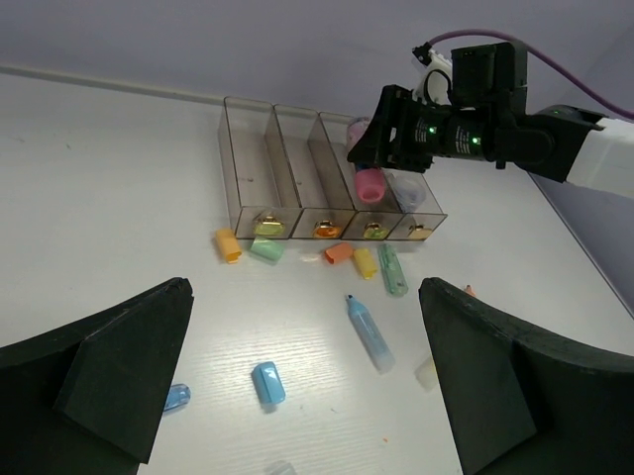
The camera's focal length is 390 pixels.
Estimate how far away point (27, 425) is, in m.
0.07
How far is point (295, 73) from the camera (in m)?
0.70
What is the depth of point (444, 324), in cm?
12.5
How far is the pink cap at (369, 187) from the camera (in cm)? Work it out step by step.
True span ~ 4.9 cm
Opposite edges: (369, 168), (369, 203)
Apparent span = 203 - 168 = 35 px
Distance from the camera = focal length * true span / apparent span = 390 * 4.9 / 35 = 54.6 cm
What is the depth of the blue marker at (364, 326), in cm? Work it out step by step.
True span ~ 10.5 cm
Opposite edges: (348, 295), (388, 370)
Apparent span = sqrt((388 - 348)**2 + (370 - 295)**2) = 85 px
Distance from the camera = focal length * true span / apparent span = 390 * 10.5 / 85 = 48.2 cm
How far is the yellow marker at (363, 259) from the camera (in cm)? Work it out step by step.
True span ~ 4.4 cm
Opposite edges: (359, 248), (372, 277)
Apparent span = sqrt((372 - 359)**2 + (277 - 248)**2) = 32 px
Distance from the camera = focal length * true span / apparent span = 390 * 4.4 / 32 = 53.6 cm
